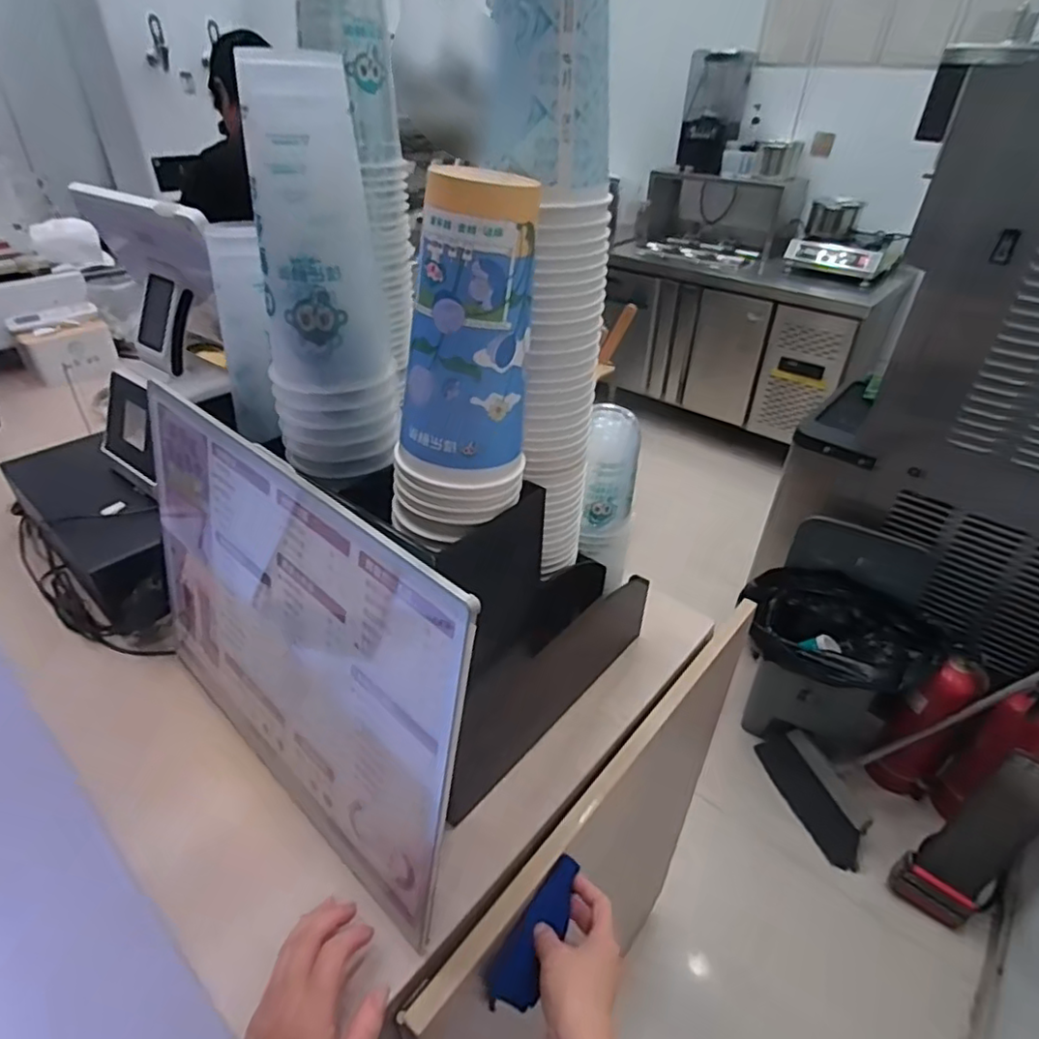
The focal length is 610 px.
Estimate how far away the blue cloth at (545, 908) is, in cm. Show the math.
Endpoints: (567, 854), (504, 1004)
True span: about 13.6 cm
Span in pixels = sqrt((567 - 504)^2 + (1004 - 854)^2) = 163 px
Distance = focal length * true span / span in pixels = 610 * 13.6 / 163 = 50.9 cm
